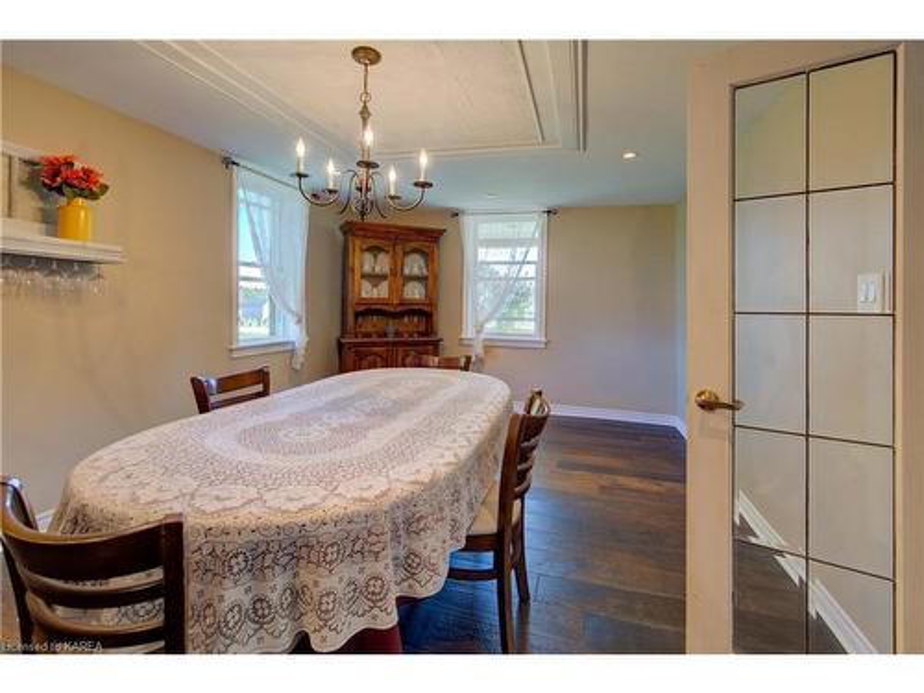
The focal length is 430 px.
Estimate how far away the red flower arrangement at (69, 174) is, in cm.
204.7
